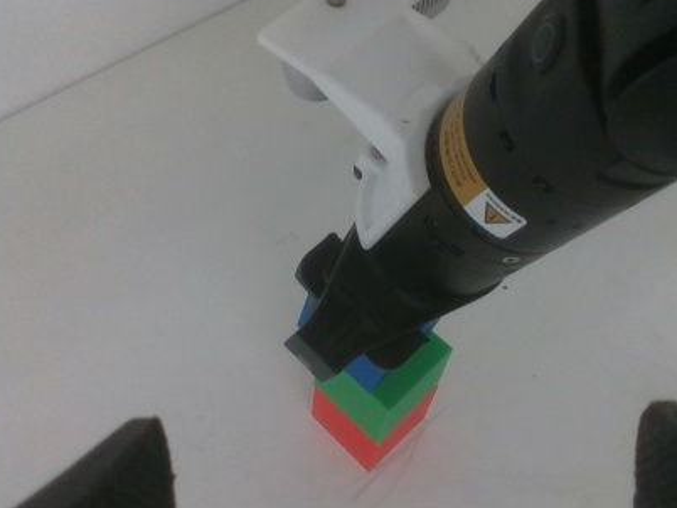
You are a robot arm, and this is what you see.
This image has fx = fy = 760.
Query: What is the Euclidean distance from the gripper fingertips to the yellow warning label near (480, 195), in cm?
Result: 10.9 cm
